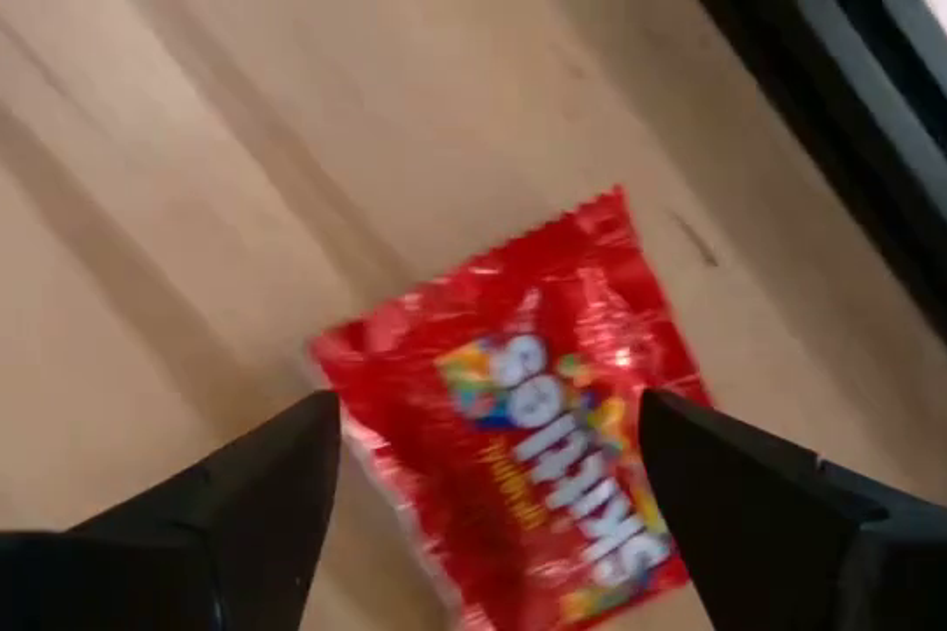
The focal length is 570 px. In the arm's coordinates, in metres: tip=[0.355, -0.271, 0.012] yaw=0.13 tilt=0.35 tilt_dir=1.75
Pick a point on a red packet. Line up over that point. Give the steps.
Red packet: at (490, 374)
Spot straight below the gripper: (496, 406)
Gap right in the picture ≈ -0.002 m
Gap up in the picture ≈ 0.007 m
Picture right, in the arm's axes = (cos(yaw), sin(yaw)) = (cos(0.13), sin(0.13)) = (0.992, 0.130)
Picture up, in the arm's axes = (-sin(yaw), cos(yaw)) = (-0.130, 0.992)
Move = gap right * picture right + gap up * picture up = -0.002 * (0.992, 0.130) + 0.007 * (-0.130, 0.992) = (-0.003, 0.007) m
Target = tip + move = (0.355, -0.271) + (-0.003, 0.007) = (0.352, -0.264) m
Length of the move = sqrt((-0.003)^2 + 0.007^2) = 0.008 m
Already lined up (within 0.02 m)? 0.008 < 0.02, so yes
